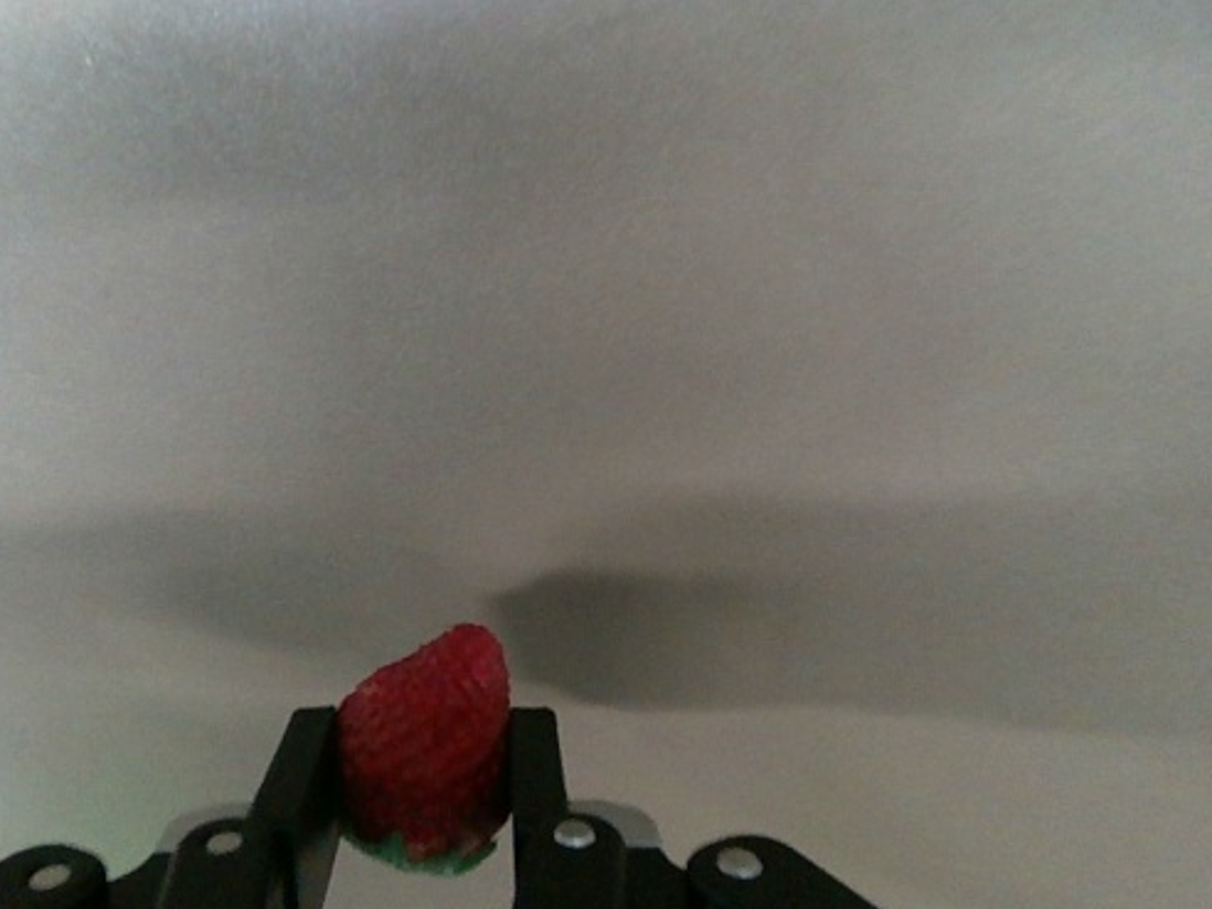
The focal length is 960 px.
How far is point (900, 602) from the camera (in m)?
0.159
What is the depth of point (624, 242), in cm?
14.5
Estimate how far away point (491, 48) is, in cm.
13.8
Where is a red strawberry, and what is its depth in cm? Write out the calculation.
Position in the image: (422, 727)
Endpoints: (423, 646), (423, 868)
Size in the image = 868 - 646 = 222 px
Physical size: about 3.3 cm
Depth = focal length * physical size / size in the image = 960 * 3.3 / 222 = 14.3 cm
